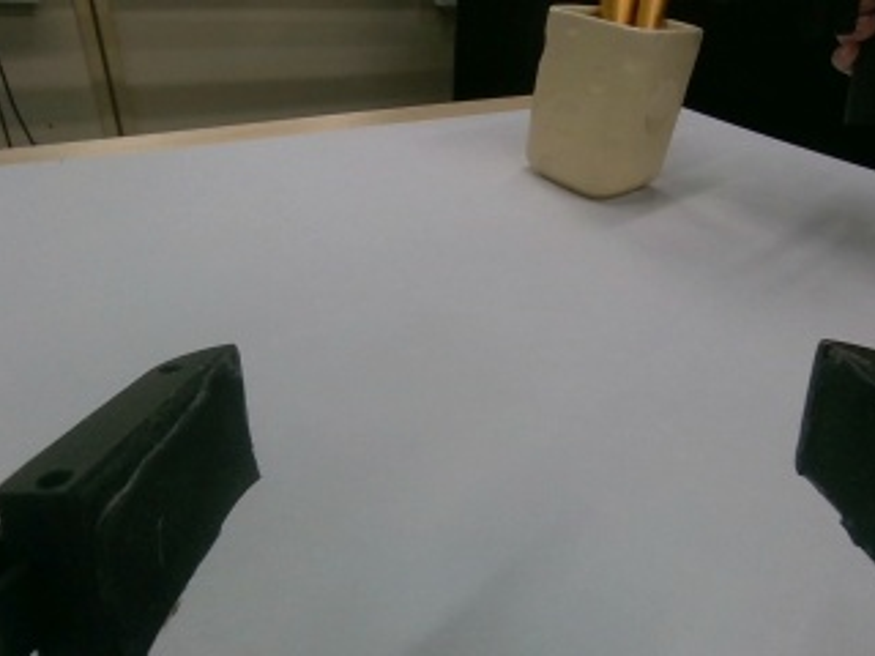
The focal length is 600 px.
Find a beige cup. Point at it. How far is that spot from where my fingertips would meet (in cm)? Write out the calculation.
Where the fingertips would meet: at (516, 368), depth ≈ 11.4 cm
Beige cup: at (616, 69), depth ≈ 35.6 cm
Forward = object depth - fingertip depth = 35.6 - 11.4 = 24.2 cm
Right of the fingertips ≈ 8.1 cm
Down from the fingertips ≈ -16.4 cm
Total distance = √(forward² + right² + down²) = √(24.2² + 8.1² + (-16.4)²) = 30.3 cm
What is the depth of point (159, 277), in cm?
27.1
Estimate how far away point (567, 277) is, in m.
0.314
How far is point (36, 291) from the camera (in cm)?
25.2
